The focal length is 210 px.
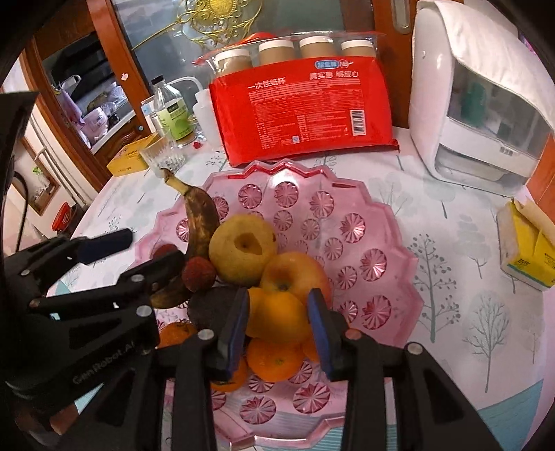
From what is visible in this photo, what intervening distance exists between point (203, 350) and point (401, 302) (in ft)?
0.453

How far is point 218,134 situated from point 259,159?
0.523 ft

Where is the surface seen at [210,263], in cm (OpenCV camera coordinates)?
(-6.3, 2.3, 18.9)

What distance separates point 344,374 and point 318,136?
0.307 m

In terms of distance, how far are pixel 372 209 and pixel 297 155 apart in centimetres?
18.4

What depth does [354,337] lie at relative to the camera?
75 mm

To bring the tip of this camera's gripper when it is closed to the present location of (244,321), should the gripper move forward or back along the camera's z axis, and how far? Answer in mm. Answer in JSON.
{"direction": "back", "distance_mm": 29}

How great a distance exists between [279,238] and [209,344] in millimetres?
179

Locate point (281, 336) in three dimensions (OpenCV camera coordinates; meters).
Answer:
(0.002, 0.063, 0.126)

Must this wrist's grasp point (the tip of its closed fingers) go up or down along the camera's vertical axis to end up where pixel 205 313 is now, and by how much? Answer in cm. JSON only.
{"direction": "down", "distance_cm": 2.7}

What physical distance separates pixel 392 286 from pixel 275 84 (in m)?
0.290

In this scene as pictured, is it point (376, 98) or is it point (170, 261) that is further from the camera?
point (376, 98)

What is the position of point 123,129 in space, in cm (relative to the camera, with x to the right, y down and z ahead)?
(-107.9, -76.2, 103.7)

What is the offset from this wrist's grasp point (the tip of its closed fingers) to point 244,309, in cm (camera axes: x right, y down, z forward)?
(-1.9, 0.0, -2.5)

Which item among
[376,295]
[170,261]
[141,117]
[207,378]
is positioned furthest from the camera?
[141,117]

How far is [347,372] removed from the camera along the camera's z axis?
0.214 feet

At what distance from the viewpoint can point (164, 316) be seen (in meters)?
0.226

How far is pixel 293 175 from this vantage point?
0.229m

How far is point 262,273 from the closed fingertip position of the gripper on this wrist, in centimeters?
6.5

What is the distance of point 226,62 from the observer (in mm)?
232

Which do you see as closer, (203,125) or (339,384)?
(339,384)

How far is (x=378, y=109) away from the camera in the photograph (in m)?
0.259

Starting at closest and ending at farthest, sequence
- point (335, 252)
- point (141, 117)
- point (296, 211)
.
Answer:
point (335, 252), point (296, 211), point (141, 117)

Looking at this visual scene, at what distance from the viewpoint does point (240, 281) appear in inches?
7.44

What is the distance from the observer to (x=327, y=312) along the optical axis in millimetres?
95

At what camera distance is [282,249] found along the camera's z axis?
24.2 cm

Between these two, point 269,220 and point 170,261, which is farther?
point 269,220
